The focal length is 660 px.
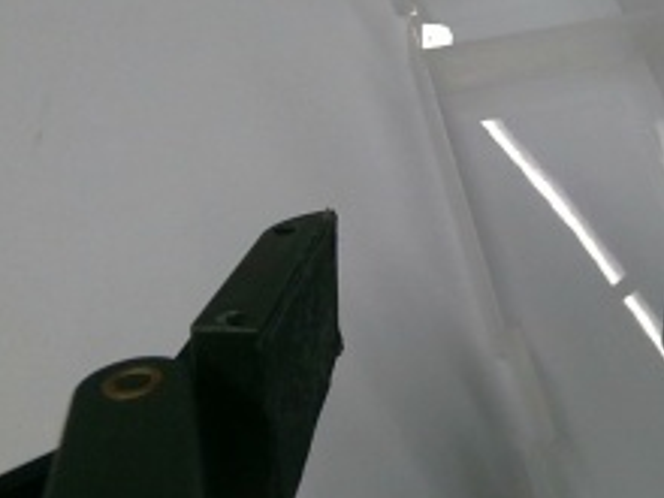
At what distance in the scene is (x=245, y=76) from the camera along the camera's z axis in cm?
19.0

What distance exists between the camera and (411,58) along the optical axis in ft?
0.61

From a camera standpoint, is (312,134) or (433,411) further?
(312,134)

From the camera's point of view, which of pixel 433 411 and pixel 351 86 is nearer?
pixel 433 411

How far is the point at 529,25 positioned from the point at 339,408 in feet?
0.41

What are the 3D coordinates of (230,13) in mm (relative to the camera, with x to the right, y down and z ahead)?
(-29, -71, 200)

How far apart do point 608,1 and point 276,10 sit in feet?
0.34

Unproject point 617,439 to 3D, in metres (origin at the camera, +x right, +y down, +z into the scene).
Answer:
(0.065, 0.043, 0.143)

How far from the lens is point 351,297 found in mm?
162

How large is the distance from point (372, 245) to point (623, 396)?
70mm

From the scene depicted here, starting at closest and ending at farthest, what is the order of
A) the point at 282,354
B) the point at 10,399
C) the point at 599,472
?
the point at 282,354, the point at 599,472, the point at 10,399

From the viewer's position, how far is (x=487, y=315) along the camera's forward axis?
0.513ft

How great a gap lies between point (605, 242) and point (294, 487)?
112 mm

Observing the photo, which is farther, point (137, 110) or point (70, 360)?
point (137, 110)

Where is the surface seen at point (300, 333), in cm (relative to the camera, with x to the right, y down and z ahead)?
(-0.3, 1.0, 8.3)

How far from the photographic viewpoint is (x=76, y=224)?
0.580ft

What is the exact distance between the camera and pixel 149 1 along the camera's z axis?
20.4cm

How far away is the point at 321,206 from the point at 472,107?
51mm

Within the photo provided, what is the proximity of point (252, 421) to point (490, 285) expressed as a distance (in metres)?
0.10

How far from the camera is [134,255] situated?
0.17 meters

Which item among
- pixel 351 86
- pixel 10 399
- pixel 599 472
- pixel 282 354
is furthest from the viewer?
pixel 351 86

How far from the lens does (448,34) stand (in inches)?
7.48

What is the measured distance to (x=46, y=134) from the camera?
0.19m
